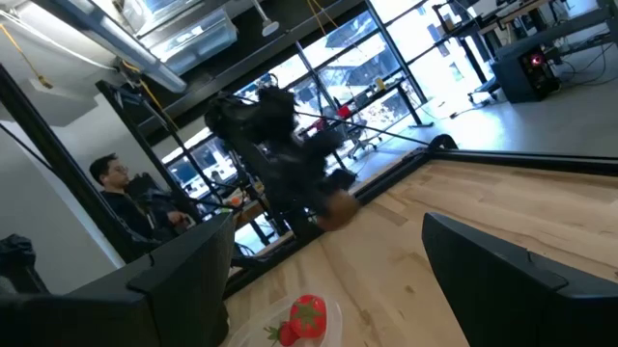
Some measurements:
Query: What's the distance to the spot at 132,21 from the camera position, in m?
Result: Around 2.92 metres.
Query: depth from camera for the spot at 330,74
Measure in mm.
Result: Around 4152 millimetres.
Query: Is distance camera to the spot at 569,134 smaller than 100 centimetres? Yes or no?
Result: No.
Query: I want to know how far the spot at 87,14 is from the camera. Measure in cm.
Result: Around 201 centimetres.
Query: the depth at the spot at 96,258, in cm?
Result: Around 308 centimetres.
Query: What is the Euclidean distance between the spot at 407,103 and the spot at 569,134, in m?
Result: Around 2.24 metres.
